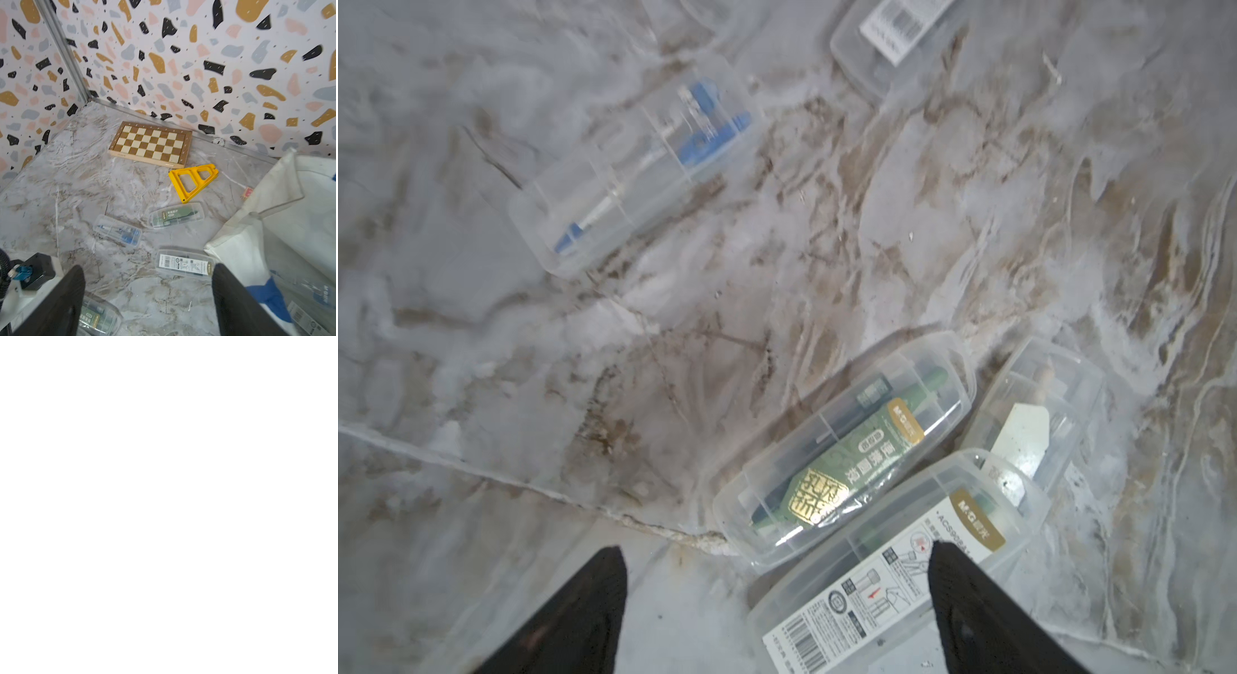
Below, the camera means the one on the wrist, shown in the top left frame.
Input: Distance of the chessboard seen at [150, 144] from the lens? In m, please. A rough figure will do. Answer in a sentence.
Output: Measured from the camera, the chessboard seen at [150, 144] is 0.57 m away.
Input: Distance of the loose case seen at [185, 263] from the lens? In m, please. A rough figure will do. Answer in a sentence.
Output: Measured from the camera, the loose case seen at [185, 263] is 0.40 m away.
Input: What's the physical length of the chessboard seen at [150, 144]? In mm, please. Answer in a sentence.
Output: Physically, the chessboard seen at [150, 144] is about 241 mm in length.
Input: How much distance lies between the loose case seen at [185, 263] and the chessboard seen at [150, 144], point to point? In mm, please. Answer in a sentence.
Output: The distance from the loose case seen at [185, 263] to the chessboard seen at [150, 144] is 315 mm.
